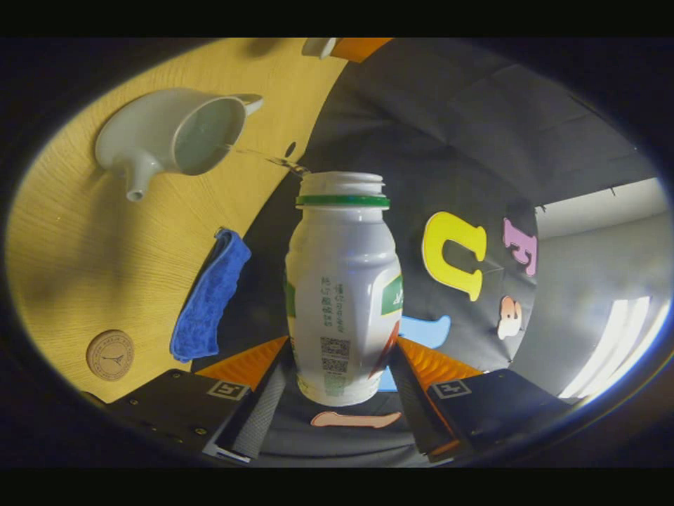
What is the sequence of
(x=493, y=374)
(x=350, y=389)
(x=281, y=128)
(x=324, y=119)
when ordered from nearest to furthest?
(x=493, y=374) < (x=350, y=389) < (x=281, y=128) < (x=324, y=119)

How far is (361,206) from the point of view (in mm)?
91

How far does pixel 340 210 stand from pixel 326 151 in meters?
0.617

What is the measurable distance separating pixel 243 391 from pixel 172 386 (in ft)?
0.103

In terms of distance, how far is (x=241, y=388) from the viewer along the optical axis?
0.069 metres

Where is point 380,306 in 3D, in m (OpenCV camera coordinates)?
(0.019, 0.026, 0.095)

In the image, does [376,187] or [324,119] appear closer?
[376,187]

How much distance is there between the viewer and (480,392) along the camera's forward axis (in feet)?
0.195

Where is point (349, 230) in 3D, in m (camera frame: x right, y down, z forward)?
(0.005, -0.010, 0.092)

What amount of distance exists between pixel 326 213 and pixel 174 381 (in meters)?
0.103

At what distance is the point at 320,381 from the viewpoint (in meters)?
0.111

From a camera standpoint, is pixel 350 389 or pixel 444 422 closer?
pixel 444 422

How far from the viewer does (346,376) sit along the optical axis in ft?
0.345

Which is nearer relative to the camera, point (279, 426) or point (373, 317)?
point (373, 317)

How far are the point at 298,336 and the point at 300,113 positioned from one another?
483 millimetres

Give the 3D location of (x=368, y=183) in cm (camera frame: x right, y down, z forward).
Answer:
(1.4, -3.4, 9.4)

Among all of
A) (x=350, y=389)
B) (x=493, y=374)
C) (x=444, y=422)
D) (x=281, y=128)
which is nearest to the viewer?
(x=444, y=422)

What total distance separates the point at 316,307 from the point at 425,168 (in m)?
0.703

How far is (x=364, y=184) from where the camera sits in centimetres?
9.3

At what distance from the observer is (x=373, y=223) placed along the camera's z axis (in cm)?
9.6

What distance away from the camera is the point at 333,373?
10.6cm

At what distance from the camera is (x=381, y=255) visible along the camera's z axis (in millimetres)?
94

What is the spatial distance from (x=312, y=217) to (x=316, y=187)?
0.048 feet
